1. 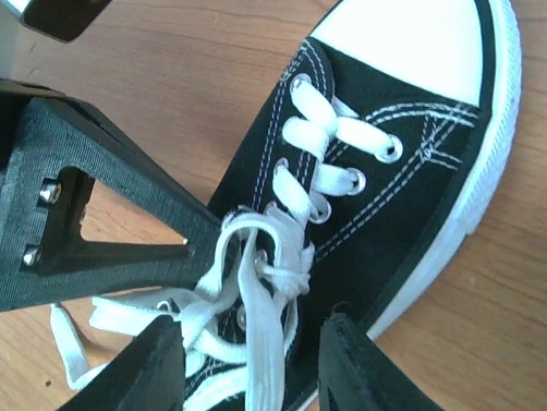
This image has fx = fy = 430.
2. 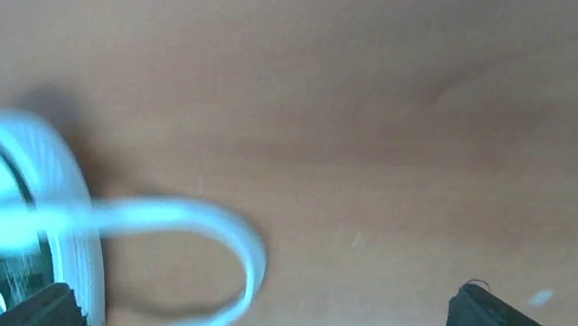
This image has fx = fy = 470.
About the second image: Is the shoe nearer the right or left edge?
left
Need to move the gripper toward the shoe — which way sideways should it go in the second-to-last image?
right
